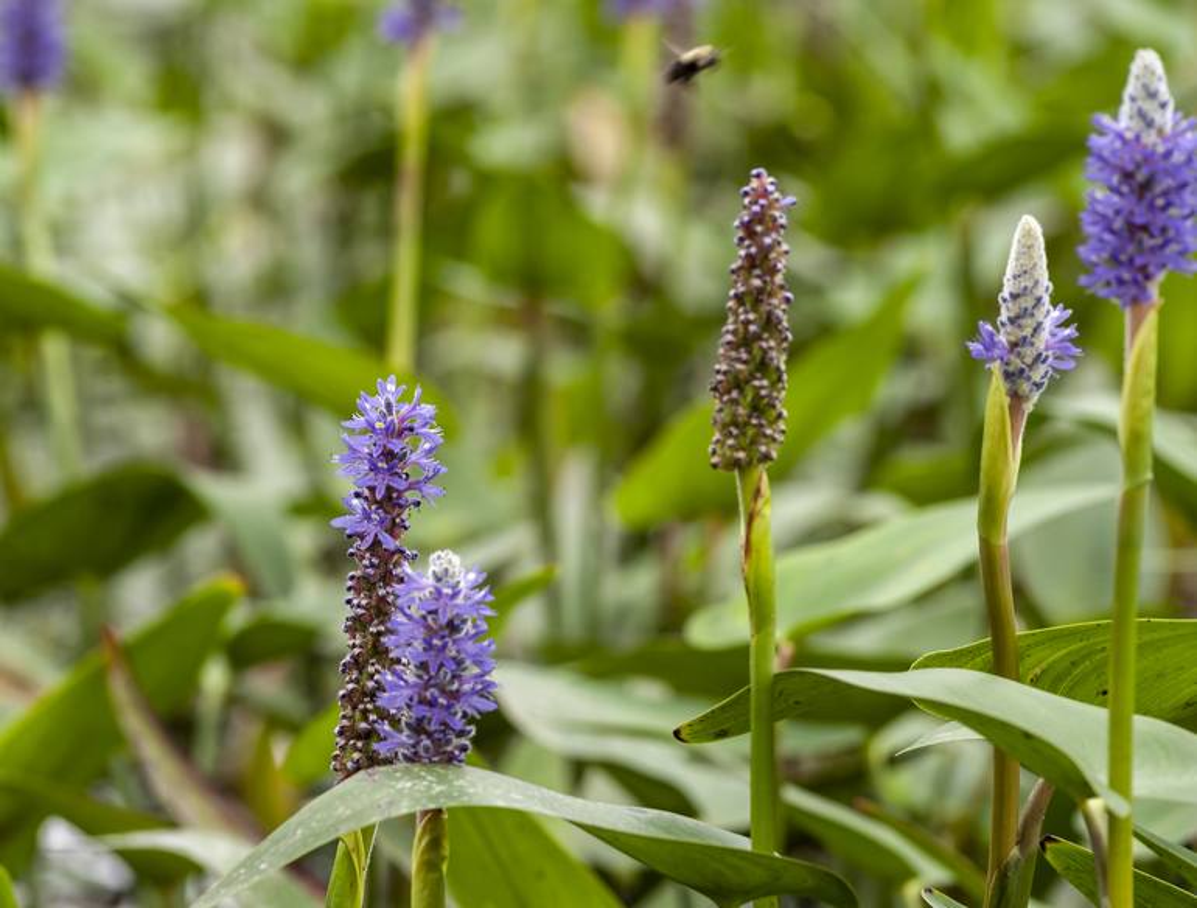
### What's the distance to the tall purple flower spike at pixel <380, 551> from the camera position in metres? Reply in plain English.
I'd estimate 0.819 m.

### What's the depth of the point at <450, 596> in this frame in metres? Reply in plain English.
0.801 m from the camera.

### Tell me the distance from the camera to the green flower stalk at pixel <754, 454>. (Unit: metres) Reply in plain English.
Its depth is about 0.859 m.

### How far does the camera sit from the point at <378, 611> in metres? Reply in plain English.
It's 0.822 m away.

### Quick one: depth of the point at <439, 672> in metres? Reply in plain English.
Its depth is about 0.806 m.

